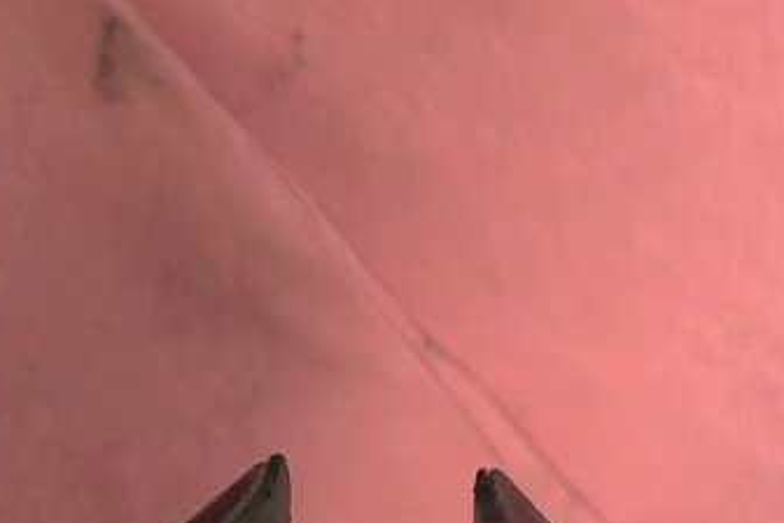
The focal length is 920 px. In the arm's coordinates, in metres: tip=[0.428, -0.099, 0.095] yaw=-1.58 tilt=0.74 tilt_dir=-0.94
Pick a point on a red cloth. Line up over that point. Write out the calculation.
Red cloth: at (670, 166)
Where the gripper would land: (185, 323)
Gap right in the image ≈ 0.154 m
Gap up in the image ≈ 0.015 m
Image right, in the arm's axes = (cos(yaw), sin(yaw)) = (cos(-1.58), sin(-1.58)) = (-0.009, -1.000)
Image up, in the arm's axes = (-sin(yaw), cos(yaw)) = (1.000, -0.009)
Move = gap right × image right + gap up × image up = 0.154 × (-0.009, -1.000) + 0.015 × (1.000, -0.009) = (0.014, -0.154) m
Goal = tip + move = (0.428, -0.099) + (0.014, -0.154) = (0.442, -0.253) m
Distance to move = √(0.014² + (-0.154)²) = 0.155 m
Lined up already (within 0.02 m)? 0.155 ≥ 0.02, so no
